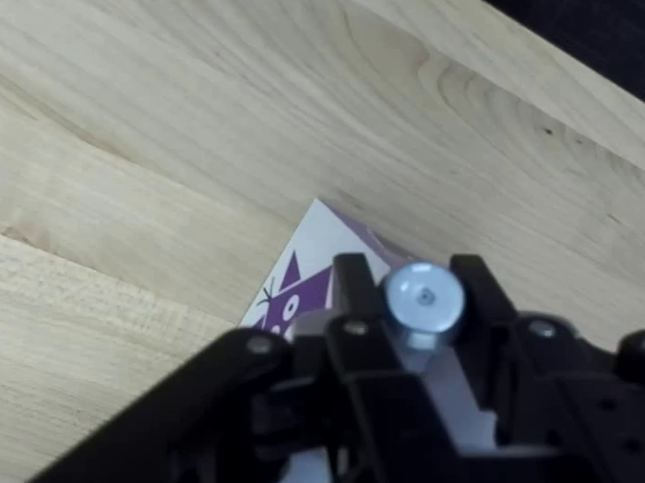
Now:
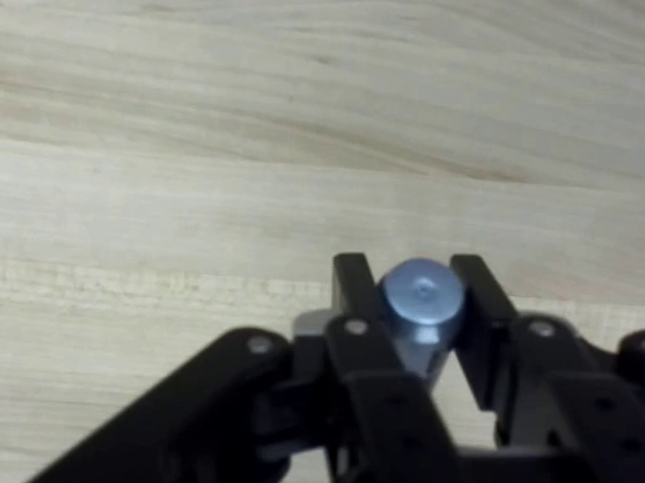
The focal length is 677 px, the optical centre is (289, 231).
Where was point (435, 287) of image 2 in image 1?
moved
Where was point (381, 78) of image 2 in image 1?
[11, 7]
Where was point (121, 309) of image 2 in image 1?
out of view
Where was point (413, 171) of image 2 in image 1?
[22, 112]
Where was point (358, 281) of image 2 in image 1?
on the gripper
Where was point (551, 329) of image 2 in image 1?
on the gripper
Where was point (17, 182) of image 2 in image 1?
out of view
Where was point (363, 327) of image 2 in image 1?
on the gripper
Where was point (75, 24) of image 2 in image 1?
out of view
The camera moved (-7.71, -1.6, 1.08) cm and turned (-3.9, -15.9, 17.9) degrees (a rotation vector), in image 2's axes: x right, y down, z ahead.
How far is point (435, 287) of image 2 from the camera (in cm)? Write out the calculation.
Match in image 1: it moved, so can't triangulate
Depth by eye ≈ 15.2 cm
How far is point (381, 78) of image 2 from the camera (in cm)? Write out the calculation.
Match in image 1: (11, 7)
Lens distortion: small
Without the rotation = (11, 7) rotated by (3.9, 15.9, -17.9) degrees = (149, 39)
Shift in x = 149 - 381 = -232 px
Pixels from centre = 149 - 289 = -140 px
Depth = (focal length * move right - pixels from centre * move ahead) / shift = (677 * (-7.71) - (-140) * 1.08) / (-232) = (-5219.67 - (-151.2)) / (-232) = -5068.47 / (-232) = 21.8 cm
